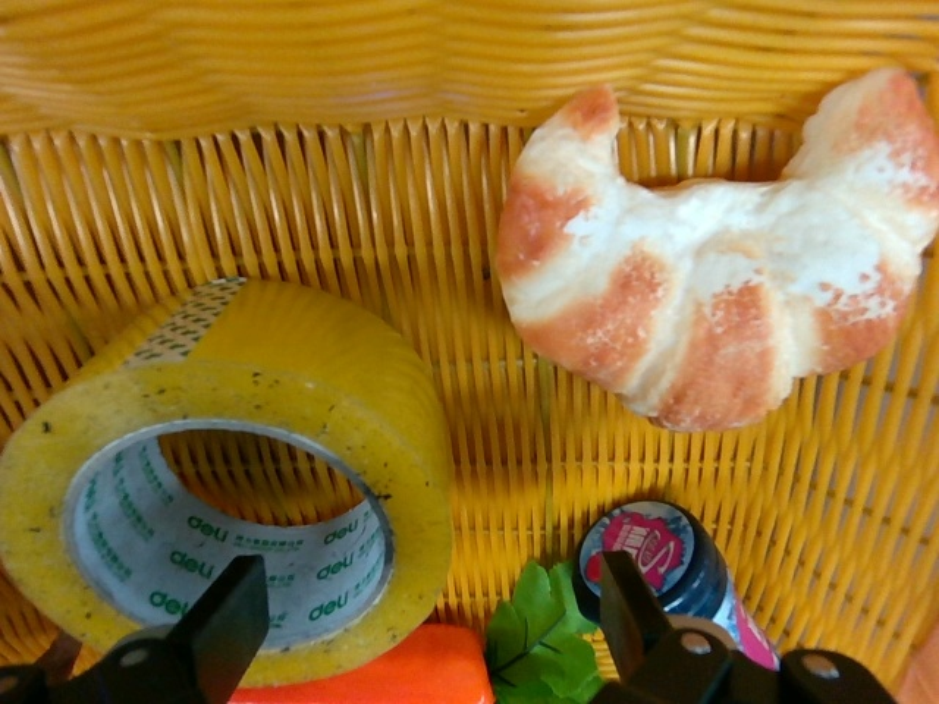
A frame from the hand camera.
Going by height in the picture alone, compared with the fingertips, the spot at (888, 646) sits lower.
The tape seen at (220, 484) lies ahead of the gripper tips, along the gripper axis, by 3 centimeters.
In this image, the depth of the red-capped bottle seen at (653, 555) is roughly 19 centimeters.
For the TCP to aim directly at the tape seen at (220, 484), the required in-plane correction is 8 centimeters to the left and 1 centimeter up.
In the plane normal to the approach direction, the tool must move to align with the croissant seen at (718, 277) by 6 centimeters to the right and 8 centimeters up.
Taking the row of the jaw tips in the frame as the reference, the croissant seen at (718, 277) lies above it.
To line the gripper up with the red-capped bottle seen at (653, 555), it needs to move 7 centimeters to the right.
